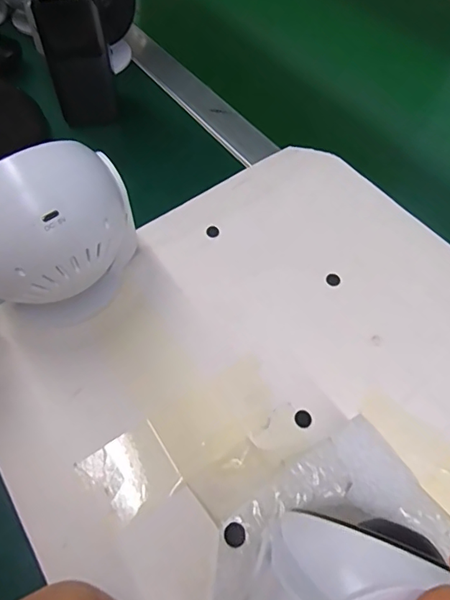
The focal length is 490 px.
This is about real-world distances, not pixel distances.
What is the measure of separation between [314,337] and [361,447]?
92 mm

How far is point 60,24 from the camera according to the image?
0.369m

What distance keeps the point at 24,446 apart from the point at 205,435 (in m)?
0.110

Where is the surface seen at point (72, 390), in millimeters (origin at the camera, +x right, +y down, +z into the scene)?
(-99, 56, 330)

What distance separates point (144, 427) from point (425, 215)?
1.238 m

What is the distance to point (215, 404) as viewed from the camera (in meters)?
0.327

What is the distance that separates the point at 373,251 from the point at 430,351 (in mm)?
87

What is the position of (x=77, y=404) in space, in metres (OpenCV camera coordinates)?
(-0.094, 0.064, 0.326)

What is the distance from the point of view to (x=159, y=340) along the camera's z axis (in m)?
0.350

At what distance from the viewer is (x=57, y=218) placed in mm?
268

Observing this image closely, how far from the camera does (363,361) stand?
0.344 m

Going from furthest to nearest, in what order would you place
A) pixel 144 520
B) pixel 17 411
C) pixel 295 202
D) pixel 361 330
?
pixel 295 202 → pixel 361 330 → pixel 17 411 → pixel 144 520

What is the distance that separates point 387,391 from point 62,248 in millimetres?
222

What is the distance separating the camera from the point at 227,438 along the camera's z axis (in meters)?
0.315

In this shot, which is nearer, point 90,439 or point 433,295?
point 90,439

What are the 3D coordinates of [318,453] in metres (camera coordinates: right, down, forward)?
(0.049, 0.079, 0.279)

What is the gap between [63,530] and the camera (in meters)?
0.289

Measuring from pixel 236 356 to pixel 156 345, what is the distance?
0.182ft

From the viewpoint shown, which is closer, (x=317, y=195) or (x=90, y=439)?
(x=90, y=439)

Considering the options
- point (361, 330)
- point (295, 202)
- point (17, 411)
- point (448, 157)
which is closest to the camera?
point (17, 411)

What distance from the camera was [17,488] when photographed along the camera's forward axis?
0.301 m

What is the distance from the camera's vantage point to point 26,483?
11.88 inches
